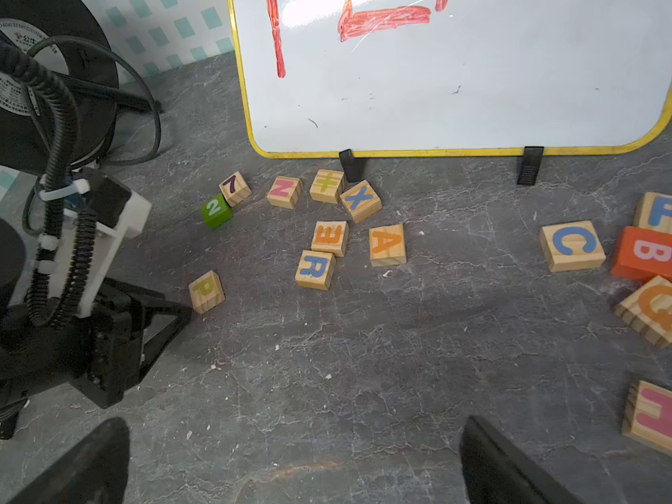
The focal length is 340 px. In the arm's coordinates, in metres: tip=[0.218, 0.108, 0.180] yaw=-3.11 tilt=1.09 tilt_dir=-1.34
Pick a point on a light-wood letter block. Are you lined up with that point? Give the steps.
Light-wood letter block: at (571, 242)
Where the gripper would land if it went straight down: (386, 475)
Error right in the image: about 0.150 m
Error up in the image: about 0.130 m
Image right, in the arm's axes = (cos(yaw), sin(yaw)) = (cos(-3.11), sin(-3.11)) = (-1.000, -0.032)
Image up, in the arm's axes = (-sin(yaw), cos(yaw)) = (0.032, -1.000)
Move = error right * image right + error up * image up = 0.150 * (-1.000, -0.032) + 0.130 * (0.032, -1.000) = (-0.146, -0.135) m
New position = tip + move = (0.218, 0.108) + (-0.146, -0.135) = (0.072, -0.027) m
Distance to move = sqrt((-0.146)^2 + (-0.135)^2) = 0.199 m
Lined up (within 0.02 m)? 0.199 >= 0.02, so no
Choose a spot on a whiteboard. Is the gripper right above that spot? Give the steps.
Whiteboard: at (490, 55)
Where the gripper would land if it went straight down: (386, 475)
Error right in the image: about 0.128 m
Error up in the image: about 0.256 m
Image right, in the arm's axes = (cos(yaw), sin(yaw)) = (cos(-3.11), sin(-3.11)) = (-1.000, -0.032)
Image up, in the arm's axes = (-sin(yaw), cos(yaw)) = (0.032, -1.000)
Move = error right * image right + error up * image up = 0.128 * (-1.000, -0.032) + 0.256 * (0.032, -1.000) = (-0.120, -0.260) m
New position = tip + move = (0.218, 0.108) + (-0.120, -0.260) = (0.098, -0.152) m
Distance to move = sqrt((-0.120)^2 + (-0.260)^2) = 0.286 m
Lined up (within 0.02 m)? 0.286 >= 0.02, so no
